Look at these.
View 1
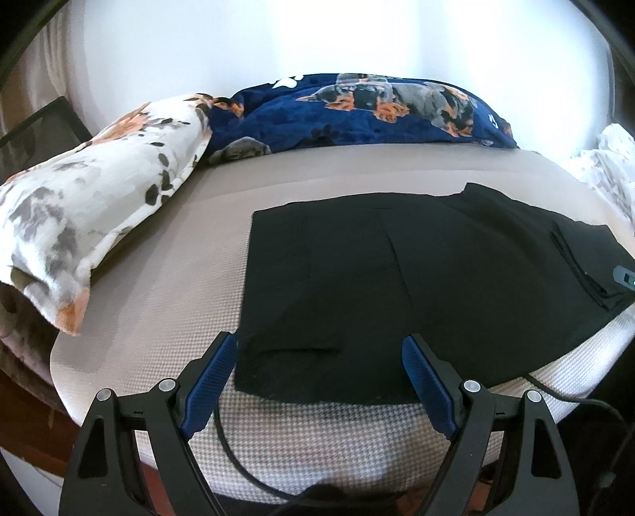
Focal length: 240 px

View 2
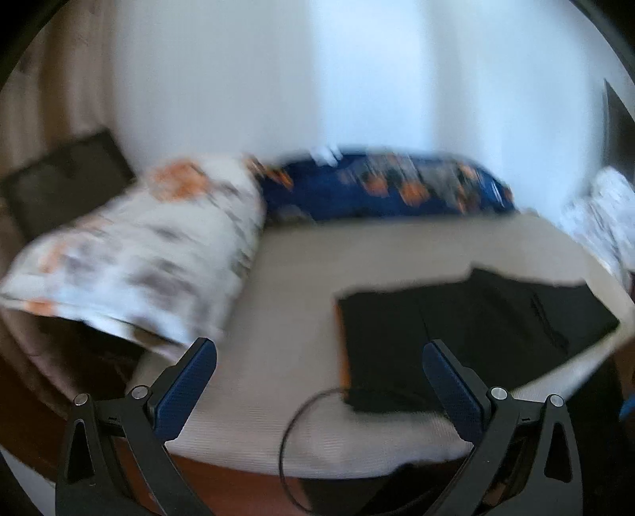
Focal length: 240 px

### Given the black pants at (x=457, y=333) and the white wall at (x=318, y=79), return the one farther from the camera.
the white wall

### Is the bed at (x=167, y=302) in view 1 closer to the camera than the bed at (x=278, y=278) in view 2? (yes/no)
yes

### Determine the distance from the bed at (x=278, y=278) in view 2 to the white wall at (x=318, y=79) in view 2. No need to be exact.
0.58 m

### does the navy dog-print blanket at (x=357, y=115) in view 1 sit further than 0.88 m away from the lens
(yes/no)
no

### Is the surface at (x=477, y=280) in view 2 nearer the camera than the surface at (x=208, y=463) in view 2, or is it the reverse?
the surface at (x=208, y=463) in view 2

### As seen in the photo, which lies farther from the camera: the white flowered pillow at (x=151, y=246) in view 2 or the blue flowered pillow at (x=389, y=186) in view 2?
the blue flowered pillow

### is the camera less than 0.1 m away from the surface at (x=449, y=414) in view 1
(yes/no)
yes

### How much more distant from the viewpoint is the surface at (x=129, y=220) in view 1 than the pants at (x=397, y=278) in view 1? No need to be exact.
0.04 m

